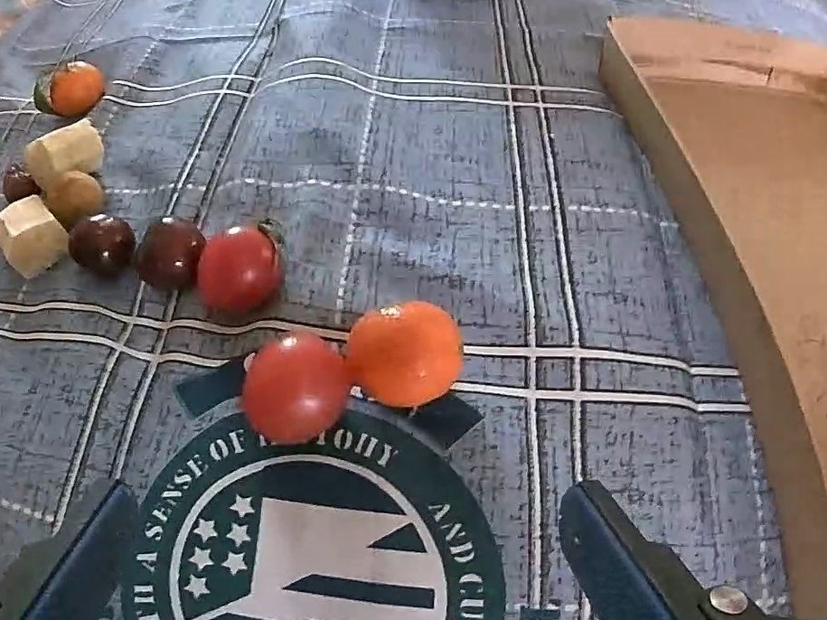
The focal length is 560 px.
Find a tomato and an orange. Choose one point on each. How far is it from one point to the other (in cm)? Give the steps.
Tomato: pixel (240, 269), depth ≈ 19.0 cm
Orange: pixel (407, 355), depth ≈ 16.2 cm
Gap in the image plane ≈ 6.1 cm
Depth gap = 19.0 − 16.2 = 2.8 cm
Straight-line distance = √(gap in the image plane² + depth gap²) = √(6.1² + 2.8²) = 6.7 cm
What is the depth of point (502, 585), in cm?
15.1
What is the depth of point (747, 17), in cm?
30.6
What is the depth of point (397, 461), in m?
0.174
